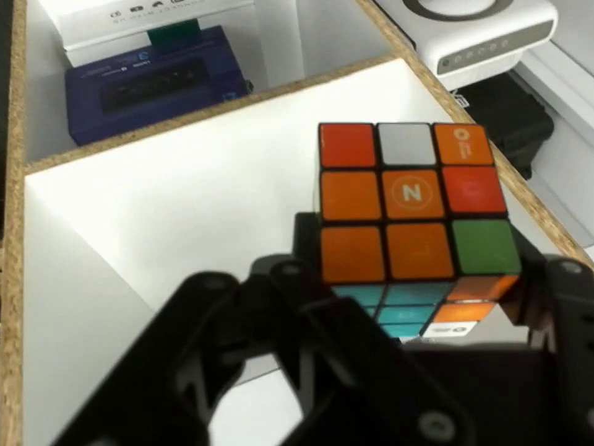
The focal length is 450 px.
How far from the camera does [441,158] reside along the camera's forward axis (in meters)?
0.149

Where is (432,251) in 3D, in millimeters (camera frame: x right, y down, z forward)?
(40, 8, 132)

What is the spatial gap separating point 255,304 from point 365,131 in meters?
0.074

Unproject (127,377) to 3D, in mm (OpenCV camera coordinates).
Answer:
(-31, 28, 85)

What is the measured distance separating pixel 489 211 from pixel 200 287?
90 millimetres

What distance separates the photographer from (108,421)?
7.6 cm

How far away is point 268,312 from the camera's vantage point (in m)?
0.113

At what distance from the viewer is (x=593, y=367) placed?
0.076m

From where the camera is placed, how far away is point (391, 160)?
14.9cm

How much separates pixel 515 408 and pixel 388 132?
0.329 ft

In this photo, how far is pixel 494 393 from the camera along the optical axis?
0.081m

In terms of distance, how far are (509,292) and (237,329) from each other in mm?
84

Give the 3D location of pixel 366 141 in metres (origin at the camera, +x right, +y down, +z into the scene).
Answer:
(0.024, -0.028, 0.153)

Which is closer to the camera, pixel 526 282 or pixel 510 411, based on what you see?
pixel 510 411

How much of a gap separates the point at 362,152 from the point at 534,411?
9.5 centimetres

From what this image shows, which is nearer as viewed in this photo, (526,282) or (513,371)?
(513,371)

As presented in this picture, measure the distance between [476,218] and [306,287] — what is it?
6.3cm

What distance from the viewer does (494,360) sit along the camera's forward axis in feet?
0.292

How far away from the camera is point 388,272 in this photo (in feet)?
0.426

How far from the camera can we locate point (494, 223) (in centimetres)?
13.7
